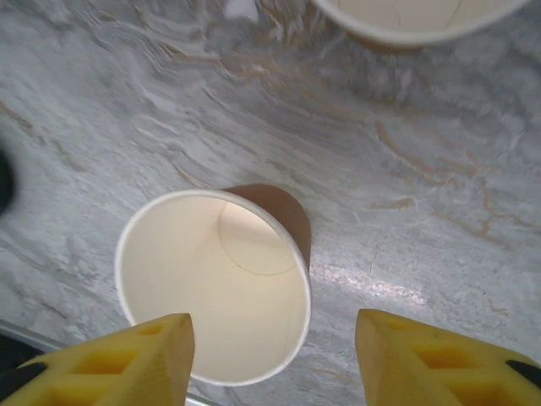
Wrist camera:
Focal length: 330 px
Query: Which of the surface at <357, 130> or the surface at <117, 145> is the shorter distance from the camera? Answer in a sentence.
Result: When the surface at <357, 130> and the surface at <117, 145> are compared by distance to the camera, the closer is the surface at <357, 130>.
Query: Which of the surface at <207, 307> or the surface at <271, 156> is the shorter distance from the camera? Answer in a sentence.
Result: When the surface at <207, 307> and the surface at <271, 156> are compared by distance to the camera, the closer is the surface at <207, 307>.
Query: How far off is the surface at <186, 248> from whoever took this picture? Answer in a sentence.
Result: Along the camera's viewing axis, the surface at <186, 248> is 18.3 centimetres out.
